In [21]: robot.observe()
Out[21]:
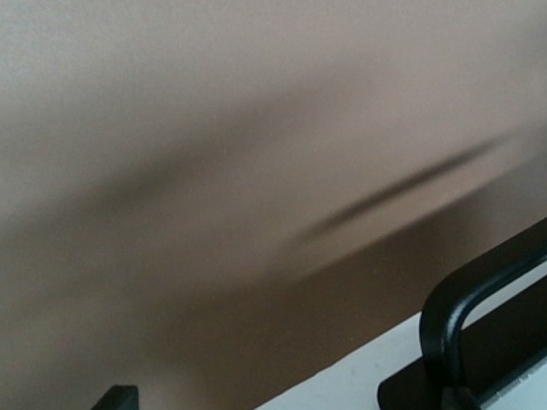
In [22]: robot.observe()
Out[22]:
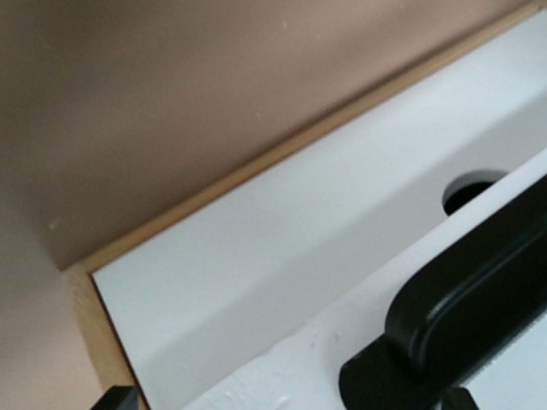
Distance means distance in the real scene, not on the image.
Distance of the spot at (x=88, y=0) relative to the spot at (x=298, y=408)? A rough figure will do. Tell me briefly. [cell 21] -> About 20 centimeters.
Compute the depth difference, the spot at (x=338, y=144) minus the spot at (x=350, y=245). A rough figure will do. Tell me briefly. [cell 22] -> It's 5 centimeters farther away.
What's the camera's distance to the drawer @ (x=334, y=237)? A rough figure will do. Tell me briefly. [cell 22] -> 24 centimeters or so.
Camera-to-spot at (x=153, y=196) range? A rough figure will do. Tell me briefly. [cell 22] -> 27 centimeters.
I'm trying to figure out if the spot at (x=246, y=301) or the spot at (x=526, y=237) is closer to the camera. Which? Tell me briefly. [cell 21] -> The closer one is the spot at (x=526, y=237).
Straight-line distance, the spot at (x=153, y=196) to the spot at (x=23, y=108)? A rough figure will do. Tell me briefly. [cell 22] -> Roughly 7 centimeters.
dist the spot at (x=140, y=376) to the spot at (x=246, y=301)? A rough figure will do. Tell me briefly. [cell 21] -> About 7 centimeters.
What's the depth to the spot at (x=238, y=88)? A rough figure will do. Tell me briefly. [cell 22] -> Roughly 27 centimeters from the viewpoint.
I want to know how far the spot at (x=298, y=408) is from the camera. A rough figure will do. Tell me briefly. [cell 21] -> Depth: 20 centimeters.
